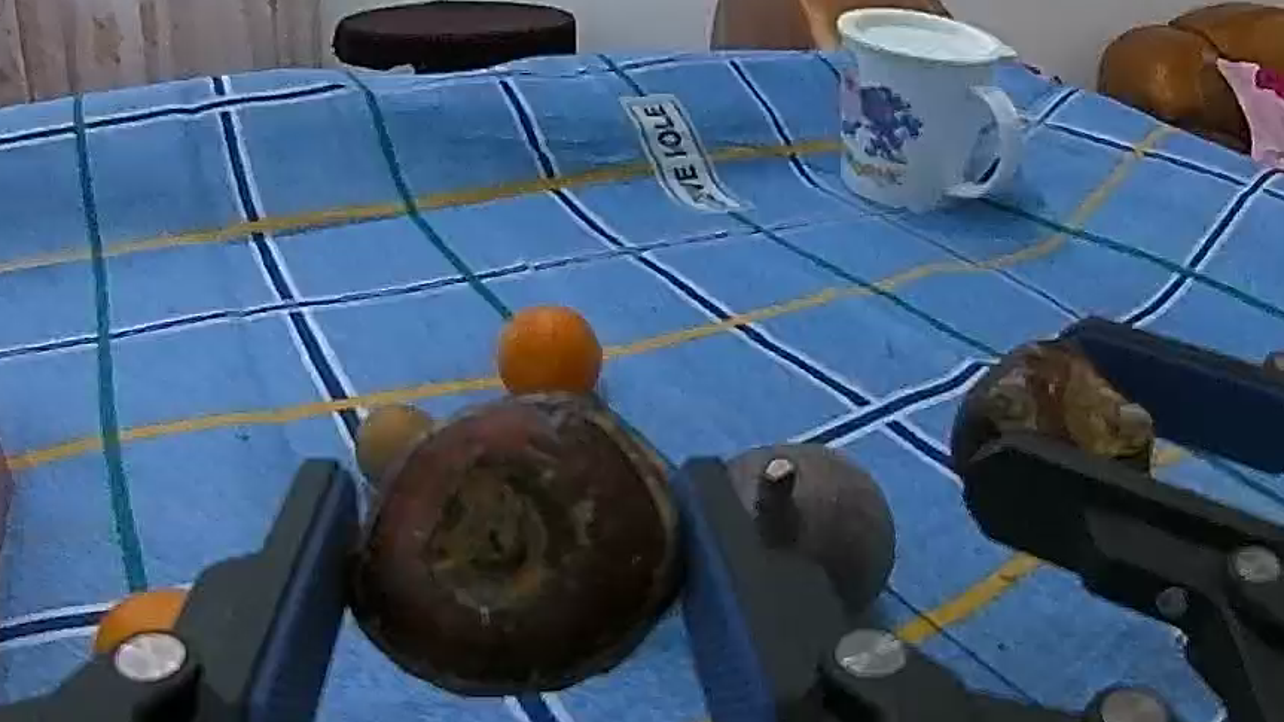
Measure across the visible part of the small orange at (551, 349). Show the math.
Real size ≈ 3.4 cm
Endpoints: (497, 349), (601, 349)
Size in pixels = 601 - 497 = 104 px
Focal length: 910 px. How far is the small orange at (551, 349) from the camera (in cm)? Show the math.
Depth = focal length * real size / size in pixels = 910 * 3.4 / 104 = 29.8 cm
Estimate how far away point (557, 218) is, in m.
0.446
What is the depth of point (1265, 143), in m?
1.741
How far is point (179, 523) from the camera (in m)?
0.236
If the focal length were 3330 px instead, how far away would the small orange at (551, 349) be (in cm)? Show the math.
Depth = focal length * real size / size in pixels = 3330 * 3.4 / 104 = 108.9 cm
